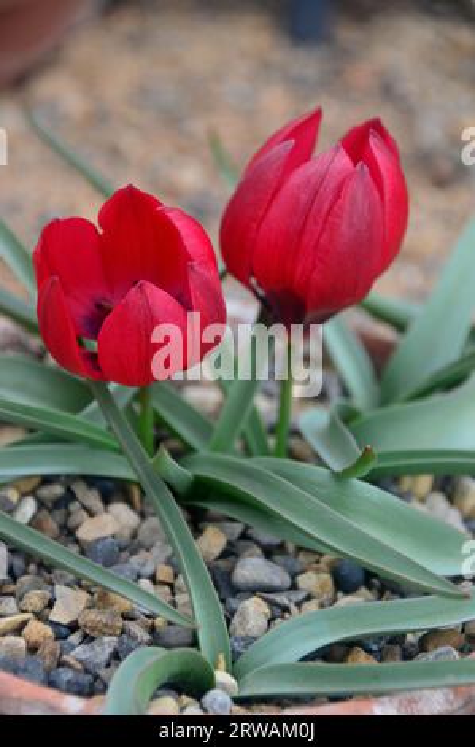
Please work out how wide the red tulip flower near (316,220) is. In cm, please. Round it.
around 4 centimeters
The small pebble near (259,576) to the red tulip flower near (316,220), how far (cm)? Round it.
around 9 centimeters
Does the small pebble near (259,576) have a width larger than 2 centimeters? Answer yes or no.
no
